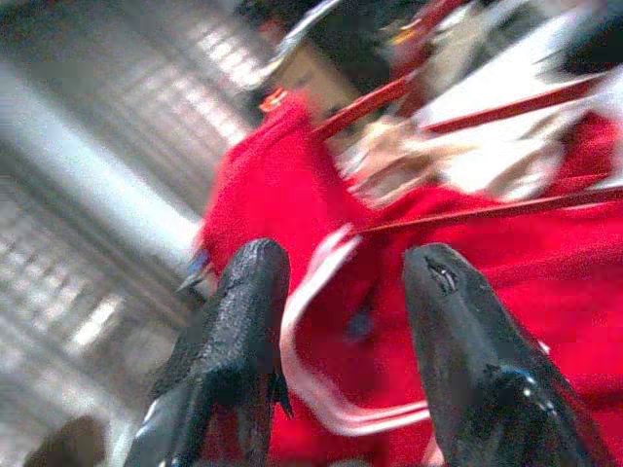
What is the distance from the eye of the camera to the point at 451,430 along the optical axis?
0.236ft

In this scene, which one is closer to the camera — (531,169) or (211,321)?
(211,321)

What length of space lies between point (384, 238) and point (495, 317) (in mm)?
224

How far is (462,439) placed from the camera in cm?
6.8

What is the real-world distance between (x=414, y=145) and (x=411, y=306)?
31.6 centimetres

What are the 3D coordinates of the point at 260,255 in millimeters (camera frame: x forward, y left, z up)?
(87, 12, -4)

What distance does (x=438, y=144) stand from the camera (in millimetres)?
373

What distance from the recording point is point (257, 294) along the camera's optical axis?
0.073 m

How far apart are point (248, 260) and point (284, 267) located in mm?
11

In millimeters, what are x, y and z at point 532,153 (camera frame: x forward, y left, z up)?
(327, -180, 68)

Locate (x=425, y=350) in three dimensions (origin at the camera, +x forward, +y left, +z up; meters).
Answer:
(0.084, -0.024, -0.024)

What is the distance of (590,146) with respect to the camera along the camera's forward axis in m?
0.329

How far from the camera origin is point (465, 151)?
366 mm

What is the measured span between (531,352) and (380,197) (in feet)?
1.121

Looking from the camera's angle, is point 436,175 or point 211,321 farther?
point 436,175

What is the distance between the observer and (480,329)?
0.065 m

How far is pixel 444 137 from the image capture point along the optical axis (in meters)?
0.373

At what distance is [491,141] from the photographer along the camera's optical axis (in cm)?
36.2

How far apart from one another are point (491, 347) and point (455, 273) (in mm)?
19

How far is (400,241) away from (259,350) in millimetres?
235
